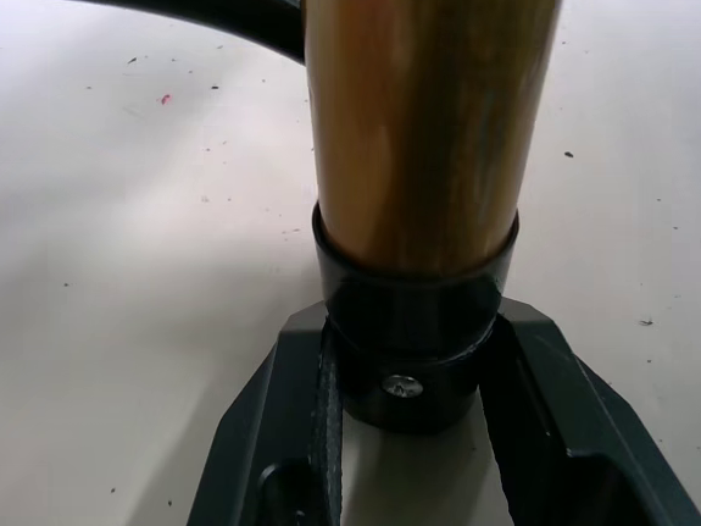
the spot at (299, 347) z-depth	7.2 centimeters.
the spot at (491, 248) distance from viewpoint	6.2 centimeters.
the spot at (680, 348) distance from viewpoint	10.5 centimeters.
the spot at (174, 392) depth estimate	10.1 centimeters.
the spot at (146, 100)/the spot at (593, 305) farther from lens	The spot at (146, 100).
3D distance between the spot at (491, 248) and the spot at (299, 347)	3.1 centimeters.
the spot at (583, 299) camera range	11.4 centimeters.
distance between the spot at (174, 392) and the spot at (146, 100)	11.1 centimeters.
